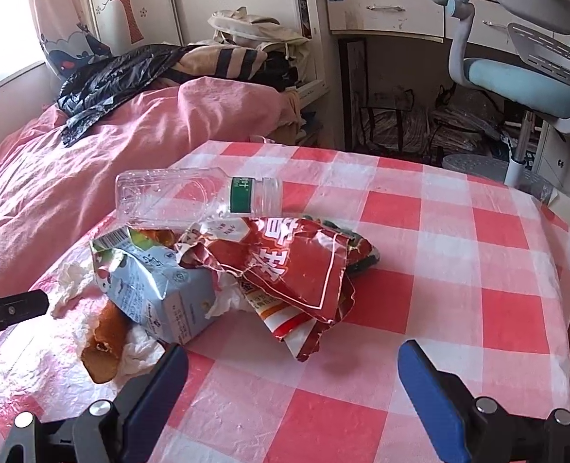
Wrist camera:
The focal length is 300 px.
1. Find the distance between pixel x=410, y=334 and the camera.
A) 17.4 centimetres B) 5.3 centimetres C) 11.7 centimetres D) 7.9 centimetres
A
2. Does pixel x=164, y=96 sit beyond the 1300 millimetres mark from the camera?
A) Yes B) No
B
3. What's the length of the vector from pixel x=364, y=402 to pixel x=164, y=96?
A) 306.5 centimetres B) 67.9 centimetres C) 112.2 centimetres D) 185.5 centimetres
B
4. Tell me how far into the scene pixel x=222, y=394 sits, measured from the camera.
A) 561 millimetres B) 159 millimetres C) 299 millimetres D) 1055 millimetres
B
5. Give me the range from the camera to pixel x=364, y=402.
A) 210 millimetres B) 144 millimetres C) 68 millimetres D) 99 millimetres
B
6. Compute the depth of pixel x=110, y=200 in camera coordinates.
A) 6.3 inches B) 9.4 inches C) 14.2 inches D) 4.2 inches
C
